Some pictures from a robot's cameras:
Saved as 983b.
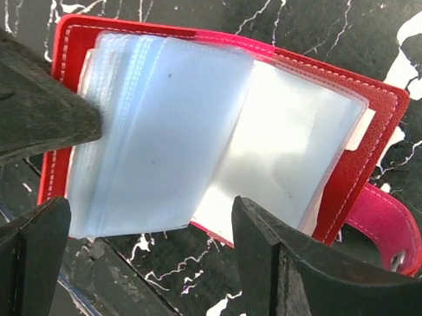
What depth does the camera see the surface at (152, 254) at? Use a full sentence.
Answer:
From the lens, the surface at (152, 254) is about 24.6 cm away.
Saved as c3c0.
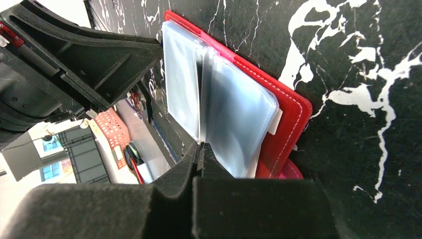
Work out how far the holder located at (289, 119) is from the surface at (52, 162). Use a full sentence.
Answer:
The actual distance between the holder located at (289, 119) and the surface at (52, 162) is close to 305.1 cm.
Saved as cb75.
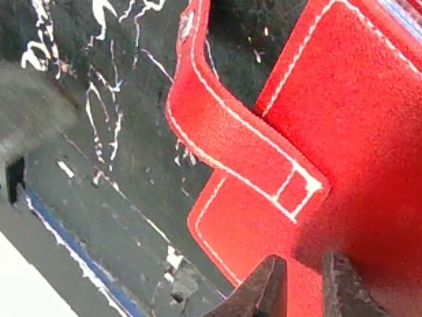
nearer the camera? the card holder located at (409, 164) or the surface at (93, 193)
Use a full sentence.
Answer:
Between the card holder located at (409, 164) and the surface at (93, 193), the one closer to the camera is the card holder located at (409, 164).
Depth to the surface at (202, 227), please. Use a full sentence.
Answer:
The camera's distance to the surface at (202, 227) comes out to 17.8 cm.
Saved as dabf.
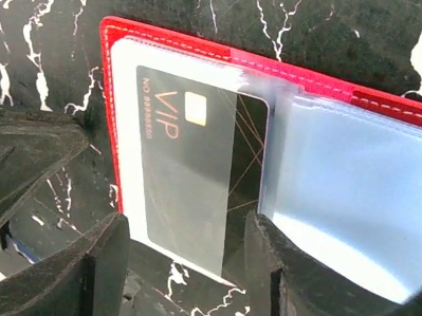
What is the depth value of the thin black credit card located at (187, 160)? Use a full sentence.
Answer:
The thin black credit card located at (187, 160) is at a depth of 17.2 cm.
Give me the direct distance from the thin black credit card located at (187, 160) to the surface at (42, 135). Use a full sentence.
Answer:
The 3D distance between the thin black credit card located at (187, 160) and the surface at (42, 135) comes to 7.2 cm.
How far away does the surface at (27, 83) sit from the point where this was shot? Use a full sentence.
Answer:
In this image, the depth of the surface at (27, 83) is roughly 23.7 cm.
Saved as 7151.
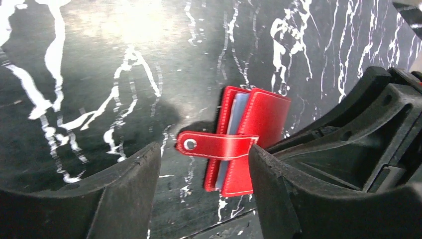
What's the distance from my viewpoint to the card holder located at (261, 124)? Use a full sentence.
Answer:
From the look of it, the card holder located at (261, 124) is 20.0 cm from the camera.
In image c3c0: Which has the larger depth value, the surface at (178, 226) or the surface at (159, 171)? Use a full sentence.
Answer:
Of the surface at (178, 226) and the surface at (159, 171), the one with the larger depth is the surface at (159, 171).
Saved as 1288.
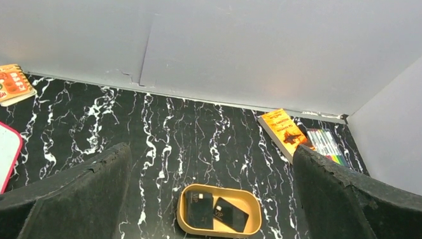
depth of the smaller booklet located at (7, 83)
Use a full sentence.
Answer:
In this image, the depth of the smaller booklet located at (7, 83) is roughly 66.0 cm.
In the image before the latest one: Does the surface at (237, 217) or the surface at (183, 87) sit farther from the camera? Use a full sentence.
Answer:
Of the surface at (237, 217) and the surface at (183, 87), the camera is farther from the surface at (237, 217).
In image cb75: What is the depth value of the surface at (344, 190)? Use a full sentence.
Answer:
The camera sees the surface at (344, 190) at a depth of 13.0 cm.
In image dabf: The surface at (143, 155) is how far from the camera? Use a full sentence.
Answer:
The scene depth at the surface at (143, 155) is 18.4 cm.
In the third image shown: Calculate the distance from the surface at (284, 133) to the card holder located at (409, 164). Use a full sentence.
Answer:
The surface at (284, 133) and the card holder located at (409, 164) sit about 3.1 cm from each other.
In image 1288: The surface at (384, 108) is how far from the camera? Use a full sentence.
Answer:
Seen from the camera, the surface at (384, 108) lies at a depth of 90.3 cm.
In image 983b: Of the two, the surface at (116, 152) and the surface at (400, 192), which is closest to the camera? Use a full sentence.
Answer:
Of the surface at (116, 152) and the surface at (400, 192), the lower depth value goes to the surface at (116, 152).
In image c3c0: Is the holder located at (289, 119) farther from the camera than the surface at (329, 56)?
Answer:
Yes
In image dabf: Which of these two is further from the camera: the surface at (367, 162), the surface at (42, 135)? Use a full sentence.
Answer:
When the surface at (367, 162) and the surface at (42, 135) are compared by camera distance, the farther is the surface at (42, 135).
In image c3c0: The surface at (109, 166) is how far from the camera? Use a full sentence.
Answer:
The surface at (109, 166) sits 228.9 cm from the camera.
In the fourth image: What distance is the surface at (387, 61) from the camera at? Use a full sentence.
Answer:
The surface at (387, 61) sits 12.7 cm from the camera.
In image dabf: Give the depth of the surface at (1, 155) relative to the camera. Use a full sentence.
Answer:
From the look of it, the surface at (1, 155) is 19.2 cm from the camera.
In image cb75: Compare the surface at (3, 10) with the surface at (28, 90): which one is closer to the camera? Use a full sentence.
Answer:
The surface at (3, 10) and the surface at (28, 90) differ in depth, and the closer of them is the surface at (28, 90).
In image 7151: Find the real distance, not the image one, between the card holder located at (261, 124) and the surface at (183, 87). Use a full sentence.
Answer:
Between the card holder located at (261, 124) and the surface at (183, 87), the distance is 8.0 cm.
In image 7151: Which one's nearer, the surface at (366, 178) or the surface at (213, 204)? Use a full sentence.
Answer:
Looking at the surface at (366, 178) and the surface at (213, 204), the camera sits closer to the surface at (366, 178).
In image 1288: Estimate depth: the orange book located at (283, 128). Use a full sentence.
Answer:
Along the camera's viewing axis, the orange book located at (283, 128) is 85.9 cm out.
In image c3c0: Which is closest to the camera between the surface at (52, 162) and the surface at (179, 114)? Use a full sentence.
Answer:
Of the surface at (52, 162) and the surface at (179, 114), the one in front from the camera's view is the surface at (179, 114).
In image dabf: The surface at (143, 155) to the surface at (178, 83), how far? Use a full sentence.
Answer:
The actual distance between the surface at (143, 155) and the surface at (178, 83) is close to 4.0 cm.
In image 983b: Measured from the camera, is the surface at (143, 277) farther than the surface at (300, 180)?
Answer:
Yes
